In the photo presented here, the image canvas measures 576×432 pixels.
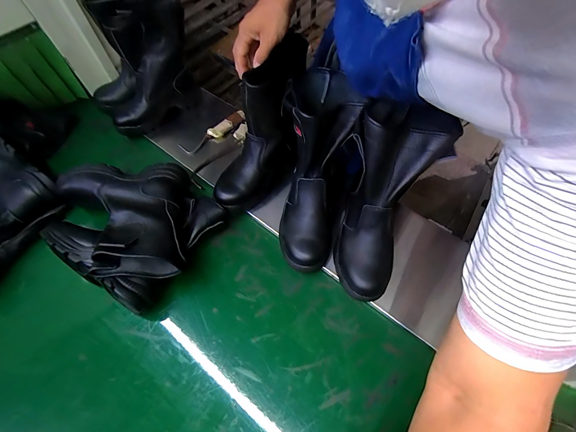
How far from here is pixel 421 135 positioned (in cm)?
45.4

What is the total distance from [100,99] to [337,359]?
90.5cm

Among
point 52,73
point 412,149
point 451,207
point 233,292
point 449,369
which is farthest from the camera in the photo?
point 451,207

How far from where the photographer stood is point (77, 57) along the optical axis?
724 mm

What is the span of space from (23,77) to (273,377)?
0.863 m

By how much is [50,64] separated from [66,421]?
806 millimetres

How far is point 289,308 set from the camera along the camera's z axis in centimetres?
58.2

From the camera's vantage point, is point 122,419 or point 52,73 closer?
point 122,419

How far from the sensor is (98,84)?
0.797 metres

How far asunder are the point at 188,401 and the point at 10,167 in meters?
0.653

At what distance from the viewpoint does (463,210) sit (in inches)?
57.74

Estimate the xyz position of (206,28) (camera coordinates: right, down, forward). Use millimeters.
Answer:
(-387, -887, 1353)

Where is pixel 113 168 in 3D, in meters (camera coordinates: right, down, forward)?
(-0.406, -0.110, 0.666)

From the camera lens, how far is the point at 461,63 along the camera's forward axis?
22.2 centimetres

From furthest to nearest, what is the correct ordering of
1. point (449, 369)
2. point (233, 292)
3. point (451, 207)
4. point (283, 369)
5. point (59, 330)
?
1. point (451, 207)
2. point (59, 330)
3. point (233, 292)
4. point (283, 369)
5. point (449, 369)

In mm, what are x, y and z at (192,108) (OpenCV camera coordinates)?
(-281, -316, 842)

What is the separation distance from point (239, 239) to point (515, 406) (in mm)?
535

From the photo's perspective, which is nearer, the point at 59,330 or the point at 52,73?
the point at 52,73

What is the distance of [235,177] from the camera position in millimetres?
653

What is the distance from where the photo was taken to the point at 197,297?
0.596 metres

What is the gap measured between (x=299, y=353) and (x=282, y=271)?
0.162m

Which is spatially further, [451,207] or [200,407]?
[451,207]

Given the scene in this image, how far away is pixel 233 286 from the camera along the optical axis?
607mm
